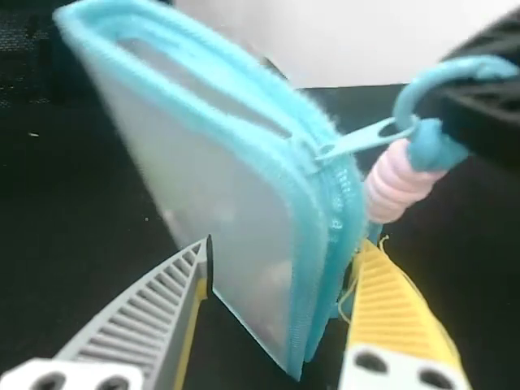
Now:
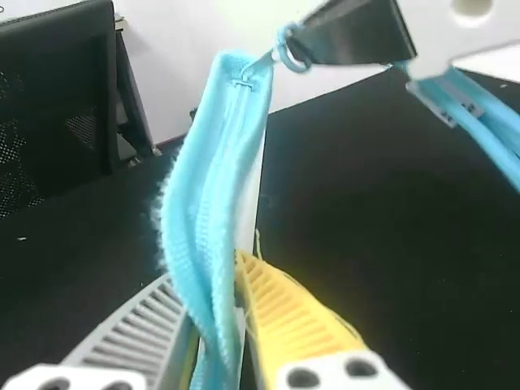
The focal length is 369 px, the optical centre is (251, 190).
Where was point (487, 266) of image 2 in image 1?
[481, 315]
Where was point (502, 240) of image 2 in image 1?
[501, 293]
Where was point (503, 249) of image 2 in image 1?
[499, 303]
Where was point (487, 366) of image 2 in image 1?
out of view
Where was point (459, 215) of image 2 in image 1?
[465, 257]
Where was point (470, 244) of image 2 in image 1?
[469, 289]
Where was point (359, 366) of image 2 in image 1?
on the gripper
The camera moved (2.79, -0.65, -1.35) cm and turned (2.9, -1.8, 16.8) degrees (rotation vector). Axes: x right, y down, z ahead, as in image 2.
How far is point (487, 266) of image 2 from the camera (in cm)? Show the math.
Match in image 1: (481, 315)
Lens distortion: small
Without the rotation = (481, 315) rotated by (-2.9, 1.8, -16.8) degrees = (531, 262)
Disparity in x = 531 - 487 = 44 px
Pixels from centre = 531 - 251 = 280 px
Depth = (focal length * move right - pixels from centre * move ahead) / disparity = (369 * 2.79 - 280 * (-1.35)) / 44 = (1029.51 - (-378)) / 44 = 1407.51 / 44 = 32.0 cm
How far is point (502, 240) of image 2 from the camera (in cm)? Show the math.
Match in image 1: (501, 293)
Lens distortion: small
Without the rotation = (501, 293) rotated by (-2.9, 1.8, -16.8) degrees = (544, 234)
Disparity in x = 544 - 502 = 42 px
Pixels from centre = 544 - 251 = 293 px
Depth = (focal length * move right - pixels from centre * move ahead) / disparity = (369 * 2.79 - 293 * (-1.35)) / 42 = (1029.51 - (-395.55)) / 42 = 1425.06 / 42 = 33.9 cm
